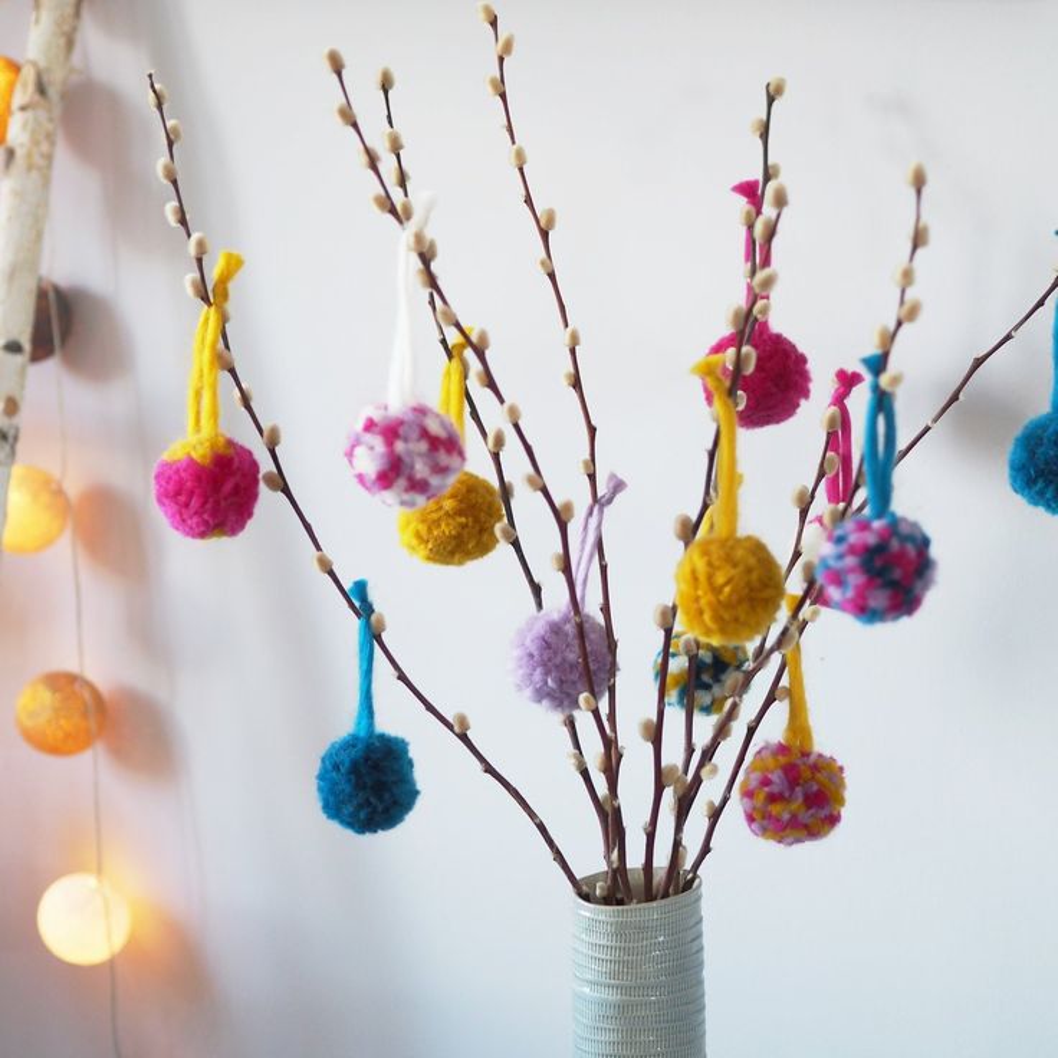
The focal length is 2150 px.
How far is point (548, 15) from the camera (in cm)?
98.3
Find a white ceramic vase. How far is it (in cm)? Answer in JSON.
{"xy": [638, 978], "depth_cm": 83.6}
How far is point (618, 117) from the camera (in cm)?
97.4
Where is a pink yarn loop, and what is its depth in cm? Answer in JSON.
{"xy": [843, 437], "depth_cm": 89.4}
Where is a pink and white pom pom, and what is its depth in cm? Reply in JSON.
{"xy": [406, 424], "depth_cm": 77.2}
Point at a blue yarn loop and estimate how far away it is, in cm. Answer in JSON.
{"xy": [871, 442], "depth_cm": 72.1}
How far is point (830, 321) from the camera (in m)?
0.944
